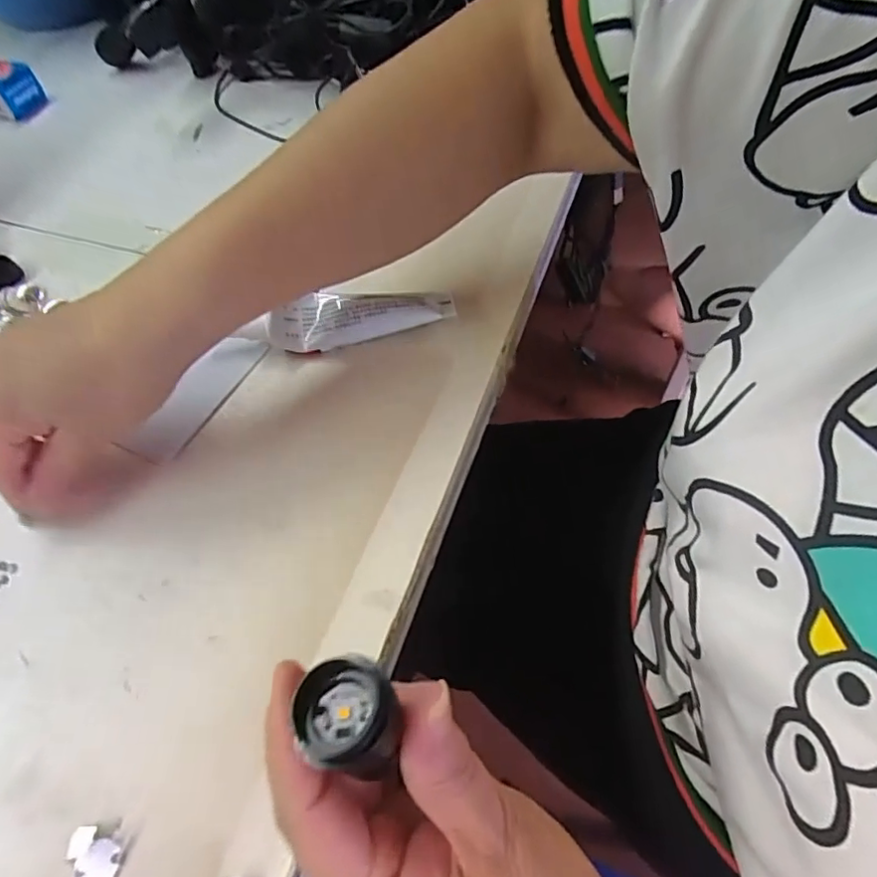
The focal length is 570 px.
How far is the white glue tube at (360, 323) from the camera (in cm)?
33.3
